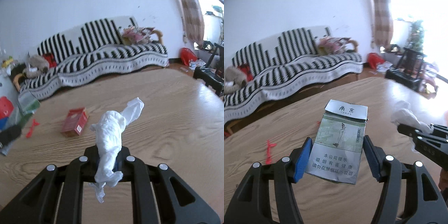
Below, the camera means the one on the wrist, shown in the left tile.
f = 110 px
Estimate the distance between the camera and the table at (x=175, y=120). Roughly 22.6 cm.
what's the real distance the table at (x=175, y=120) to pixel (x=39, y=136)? approx 39.8 cm
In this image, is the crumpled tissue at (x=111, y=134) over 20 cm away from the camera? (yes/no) No.
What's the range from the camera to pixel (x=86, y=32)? 104.9 cm or so.
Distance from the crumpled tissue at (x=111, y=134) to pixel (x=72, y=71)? approx 87.2 cm
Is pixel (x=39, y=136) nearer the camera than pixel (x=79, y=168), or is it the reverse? Closer: pixel (x=79, y=168)
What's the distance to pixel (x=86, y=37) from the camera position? Maybe 107.6 cm.
